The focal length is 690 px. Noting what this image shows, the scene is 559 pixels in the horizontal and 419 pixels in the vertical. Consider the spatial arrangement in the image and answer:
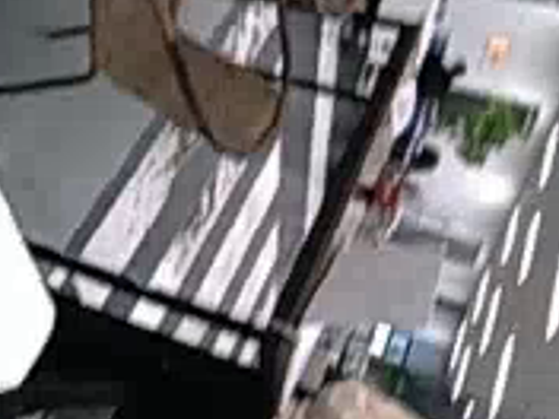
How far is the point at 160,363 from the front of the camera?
186.6 centimetres

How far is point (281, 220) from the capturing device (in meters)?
5.839

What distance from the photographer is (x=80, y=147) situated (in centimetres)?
229.9

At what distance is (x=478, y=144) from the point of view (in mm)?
10094

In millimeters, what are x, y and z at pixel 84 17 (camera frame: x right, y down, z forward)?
(-617, -606, 2090)

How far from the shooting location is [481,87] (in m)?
9.929

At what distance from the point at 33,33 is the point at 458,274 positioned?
9.678m

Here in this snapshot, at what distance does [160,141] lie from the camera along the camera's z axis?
9.622ft

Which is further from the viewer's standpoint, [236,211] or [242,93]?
[236,211]

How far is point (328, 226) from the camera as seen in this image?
5.186 ft

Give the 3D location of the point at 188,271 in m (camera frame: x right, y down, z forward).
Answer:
(-0.518, 0.348, 3.826)

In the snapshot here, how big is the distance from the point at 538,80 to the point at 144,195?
8.168m

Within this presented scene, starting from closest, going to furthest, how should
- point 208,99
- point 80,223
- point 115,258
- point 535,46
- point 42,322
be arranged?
point 42,322 → point 208,99 → point 80,223 → point 115,258 → point 535,46

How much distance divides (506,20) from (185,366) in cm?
913.8

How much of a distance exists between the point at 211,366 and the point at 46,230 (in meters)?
0.782

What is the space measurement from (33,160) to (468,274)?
9524 millimetres

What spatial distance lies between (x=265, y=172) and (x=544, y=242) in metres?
5.443

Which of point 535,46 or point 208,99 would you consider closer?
point 208,99

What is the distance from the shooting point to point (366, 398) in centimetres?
176.8

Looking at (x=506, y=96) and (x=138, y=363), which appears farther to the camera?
(x=506, y=96)

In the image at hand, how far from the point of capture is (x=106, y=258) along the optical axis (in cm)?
273.4

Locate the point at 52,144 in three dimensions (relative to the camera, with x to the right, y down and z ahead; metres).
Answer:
(-0.726, -0.208, 2.112)

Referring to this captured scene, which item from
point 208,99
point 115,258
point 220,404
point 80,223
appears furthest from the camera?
point 115,258
